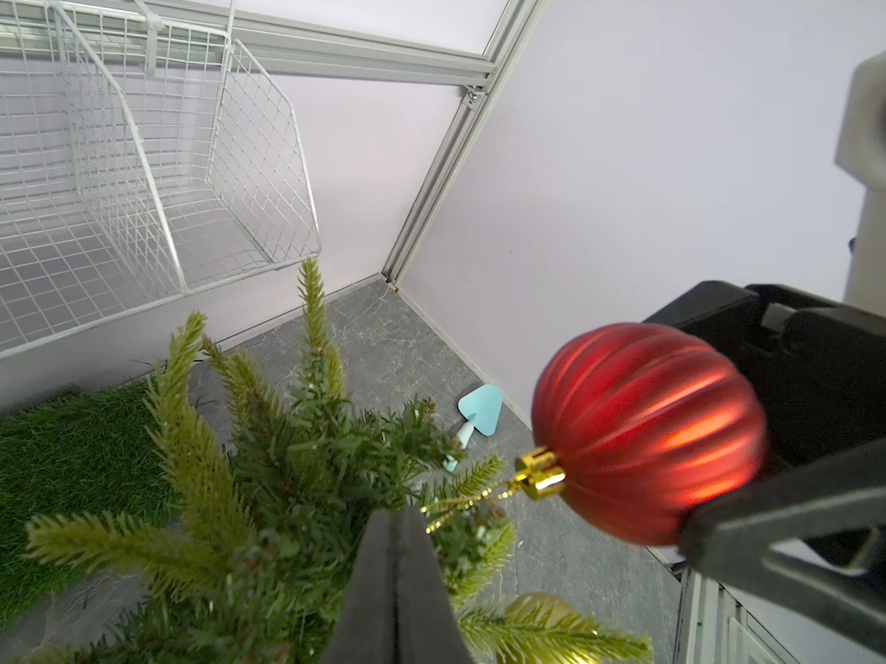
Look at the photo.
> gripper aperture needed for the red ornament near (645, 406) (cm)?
5.0 cm, roughly.
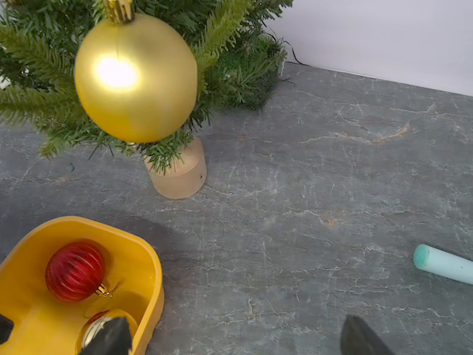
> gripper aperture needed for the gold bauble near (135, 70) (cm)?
5.6 cm, roughly.
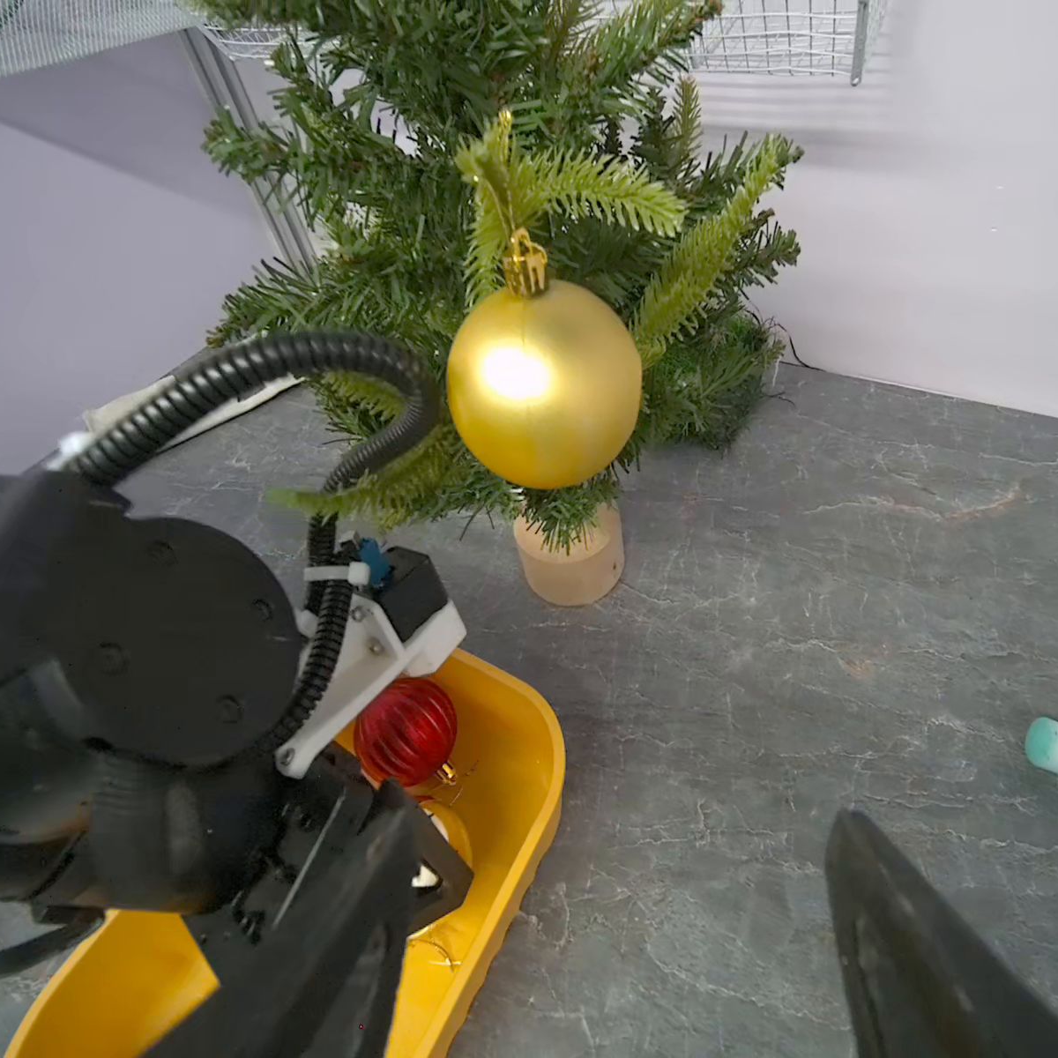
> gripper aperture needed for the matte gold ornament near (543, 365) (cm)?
5.5 cm, roughly.
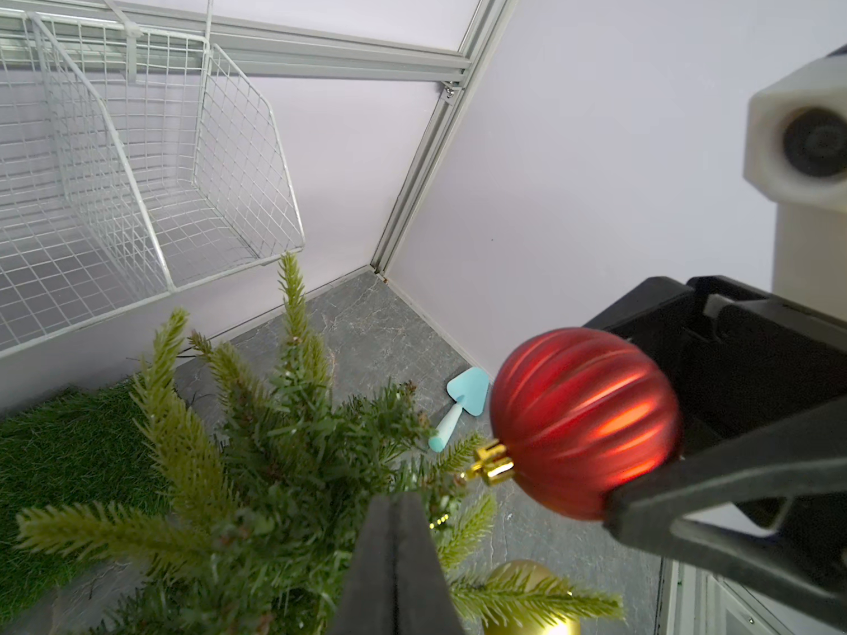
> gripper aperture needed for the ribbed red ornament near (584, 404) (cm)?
4.9 cm, roughly.
